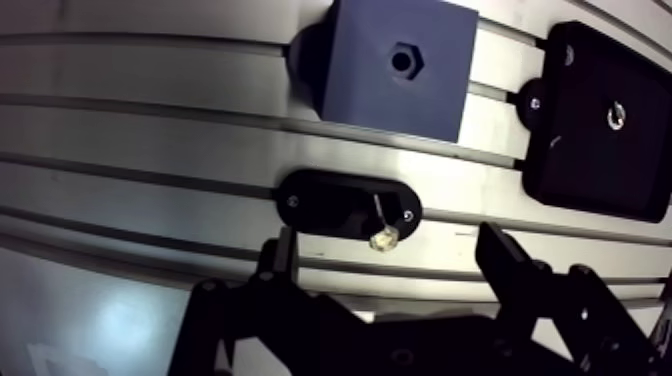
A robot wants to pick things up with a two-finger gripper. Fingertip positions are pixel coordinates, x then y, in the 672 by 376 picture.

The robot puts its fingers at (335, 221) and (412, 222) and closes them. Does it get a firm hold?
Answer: Yes

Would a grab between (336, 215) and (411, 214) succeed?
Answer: Yes

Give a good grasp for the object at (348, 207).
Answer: [[329, 160], [424, 241]]

